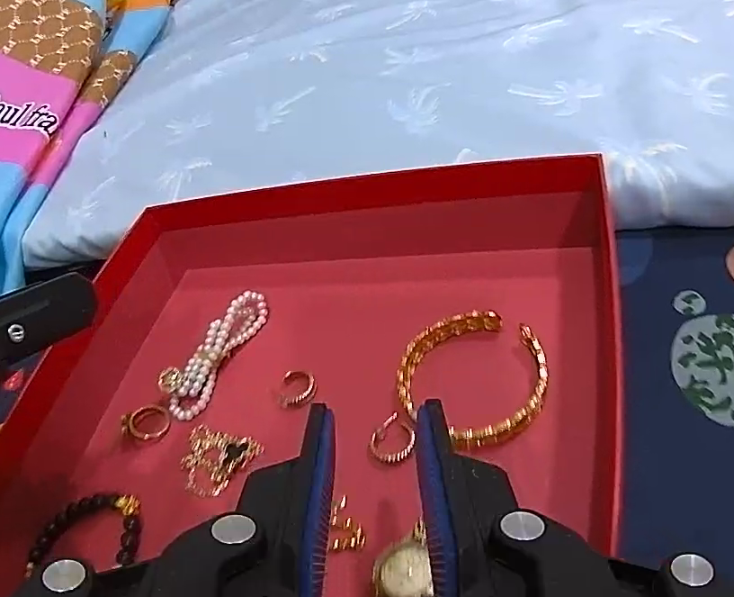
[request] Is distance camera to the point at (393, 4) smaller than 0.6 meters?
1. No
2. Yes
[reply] 2
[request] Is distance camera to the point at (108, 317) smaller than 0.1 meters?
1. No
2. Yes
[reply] 1
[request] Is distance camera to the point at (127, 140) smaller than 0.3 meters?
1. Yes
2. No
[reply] 2
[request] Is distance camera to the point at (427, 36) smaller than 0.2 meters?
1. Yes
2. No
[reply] 2
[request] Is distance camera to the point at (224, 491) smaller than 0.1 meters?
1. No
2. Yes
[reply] 1
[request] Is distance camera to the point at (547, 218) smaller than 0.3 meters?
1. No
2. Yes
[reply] 2
